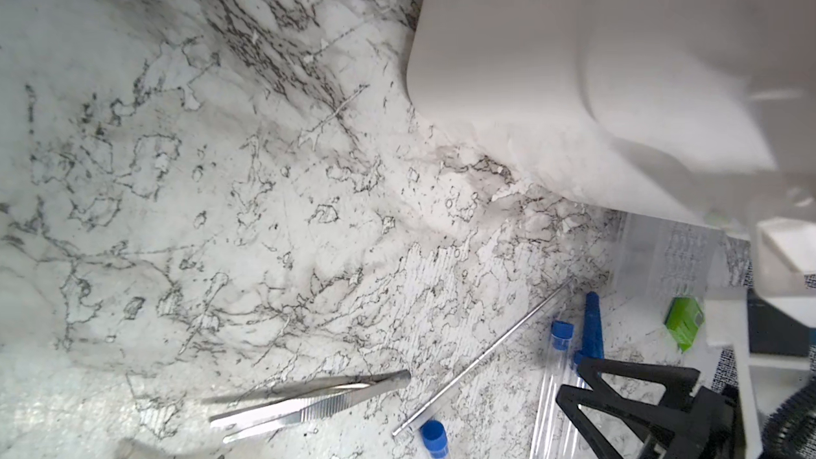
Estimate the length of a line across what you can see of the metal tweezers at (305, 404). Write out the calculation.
Real size ≈ 10.0 cm
Edges: (240, 427), (406, 370)
Apparent size = √((406 − 240)² + (427 − 370)²) = 176 px
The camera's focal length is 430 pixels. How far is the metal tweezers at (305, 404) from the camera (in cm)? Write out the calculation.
Depth = focal length × real size / apparent size = 430 × 10.0 / 176 = 24.4 cm
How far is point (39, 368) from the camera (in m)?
0.154
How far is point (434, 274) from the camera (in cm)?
26.2
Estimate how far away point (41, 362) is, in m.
0.154
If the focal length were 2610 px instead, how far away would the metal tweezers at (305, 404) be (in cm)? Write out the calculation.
Depth = focal length × real size / apparent size = 2610 × 10.0 / 176 = 148.3 cm
